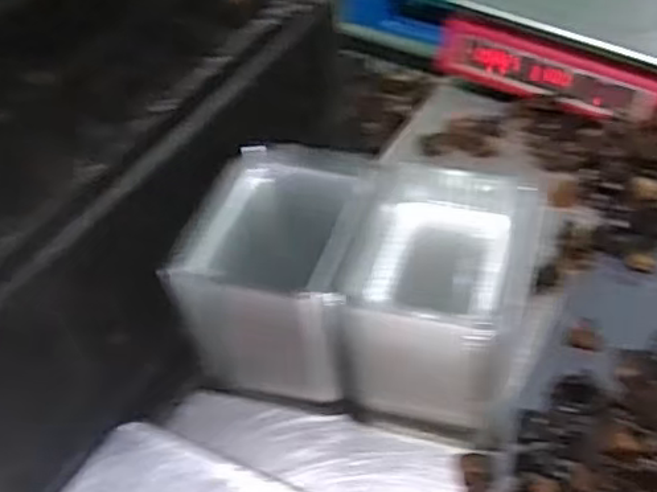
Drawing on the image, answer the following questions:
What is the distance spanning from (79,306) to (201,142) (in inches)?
6.32

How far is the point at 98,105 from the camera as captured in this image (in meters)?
0.55

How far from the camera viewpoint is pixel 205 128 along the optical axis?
25.49 inches

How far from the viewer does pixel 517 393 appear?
70.4 cm

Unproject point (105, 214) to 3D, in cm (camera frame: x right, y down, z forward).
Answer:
(-15.0, -2.0, 57.6)

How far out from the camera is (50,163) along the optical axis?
0.53 metres

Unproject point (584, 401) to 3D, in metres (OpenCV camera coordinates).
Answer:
(0.231, 0.140, 0.671)

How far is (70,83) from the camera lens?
0.52 meters

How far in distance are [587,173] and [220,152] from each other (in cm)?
44.2

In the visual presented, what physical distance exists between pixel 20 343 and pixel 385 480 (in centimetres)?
29.3

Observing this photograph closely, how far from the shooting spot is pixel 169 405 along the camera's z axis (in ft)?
2.40

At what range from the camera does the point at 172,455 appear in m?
0.56

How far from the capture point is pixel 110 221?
58.1 cm

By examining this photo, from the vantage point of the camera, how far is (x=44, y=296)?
546mm

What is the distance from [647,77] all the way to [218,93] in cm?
51.7

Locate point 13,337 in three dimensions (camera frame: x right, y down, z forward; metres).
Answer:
(-0.197, 0.061, 0.536)
